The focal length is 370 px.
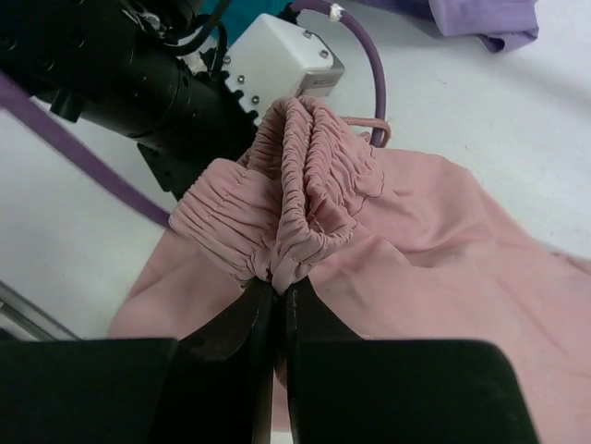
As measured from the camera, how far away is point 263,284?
117mm

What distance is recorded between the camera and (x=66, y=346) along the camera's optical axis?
3.4 centimetres

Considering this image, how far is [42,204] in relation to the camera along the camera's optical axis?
360mm

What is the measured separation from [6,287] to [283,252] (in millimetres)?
351

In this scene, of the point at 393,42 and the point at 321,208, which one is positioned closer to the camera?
the point at 321,208

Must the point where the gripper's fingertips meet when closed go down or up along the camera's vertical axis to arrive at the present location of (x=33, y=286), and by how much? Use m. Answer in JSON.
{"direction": "down", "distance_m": 0.039}

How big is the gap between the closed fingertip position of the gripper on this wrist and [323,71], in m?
0.149

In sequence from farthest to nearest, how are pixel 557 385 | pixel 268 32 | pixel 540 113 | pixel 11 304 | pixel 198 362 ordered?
pixel 540 113 → pixel 11 304 → pixel 557 385 → pixel 268 32 → pixel 198 362

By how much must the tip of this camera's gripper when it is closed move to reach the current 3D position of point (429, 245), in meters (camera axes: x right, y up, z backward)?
(0.108, 0.003, -0.132)

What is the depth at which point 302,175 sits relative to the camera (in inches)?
4.98

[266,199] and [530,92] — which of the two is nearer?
[266,199]

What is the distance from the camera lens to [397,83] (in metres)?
0.402

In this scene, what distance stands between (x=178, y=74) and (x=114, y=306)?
237 mm

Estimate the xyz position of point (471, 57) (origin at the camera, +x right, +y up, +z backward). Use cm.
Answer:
(19.9, 19.0, -41.3)

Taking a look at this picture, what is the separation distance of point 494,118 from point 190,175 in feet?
1.085

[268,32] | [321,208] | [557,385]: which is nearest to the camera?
[321,208]

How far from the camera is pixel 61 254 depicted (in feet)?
1.138

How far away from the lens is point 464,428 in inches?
1.12

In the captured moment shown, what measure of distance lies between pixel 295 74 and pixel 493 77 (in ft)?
0.970

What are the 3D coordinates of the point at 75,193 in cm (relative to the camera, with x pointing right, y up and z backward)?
(-22.3, 3.1, -36.4)

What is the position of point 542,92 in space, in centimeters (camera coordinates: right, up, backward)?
(27.3, 14.6, -40.1)

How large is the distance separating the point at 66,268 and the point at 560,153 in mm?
513

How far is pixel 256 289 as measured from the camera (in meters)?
0.112

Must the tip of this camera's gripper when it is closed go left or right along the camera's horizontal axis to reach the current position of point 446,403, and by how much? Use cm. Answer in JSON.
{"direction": "right", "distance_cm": 1.8}

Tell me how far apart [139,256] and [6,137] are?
0.664 feet

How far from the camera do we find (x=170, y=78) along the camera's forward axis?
0.181 metres

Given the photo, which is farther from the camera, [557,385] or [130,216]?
[130,216]
